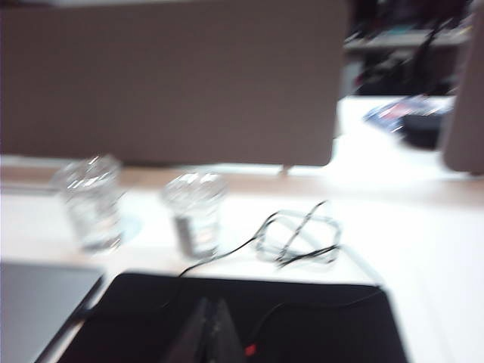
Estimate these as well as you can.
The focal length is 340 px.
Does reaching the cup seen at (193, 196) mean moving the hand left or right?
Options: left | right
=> left
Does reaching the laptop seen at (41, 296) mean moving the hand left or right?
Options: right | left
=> left
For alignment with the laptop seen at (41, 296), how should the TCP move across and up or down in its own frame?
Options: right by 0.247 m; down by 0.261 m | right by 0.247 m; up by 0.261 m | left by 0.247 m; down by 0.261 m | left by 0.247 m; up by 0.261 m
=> left by 0.247 m; down by 0.261 m
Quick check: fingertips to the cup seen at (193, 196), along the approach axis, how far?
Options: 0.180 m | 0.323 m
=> 0.323 m
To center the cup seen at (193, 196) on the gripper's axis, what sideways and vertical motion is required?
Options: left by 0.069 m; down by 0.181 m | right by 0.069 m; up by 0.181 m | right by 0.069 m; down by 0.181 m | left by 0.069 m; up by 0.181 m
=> left by 0.069 m; down by 0.181 m
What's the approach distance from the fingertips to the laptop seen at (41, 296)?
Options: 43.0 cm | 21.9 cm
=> 21.9 cm
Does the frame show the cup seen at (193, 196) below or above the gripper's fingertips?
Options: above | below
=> above
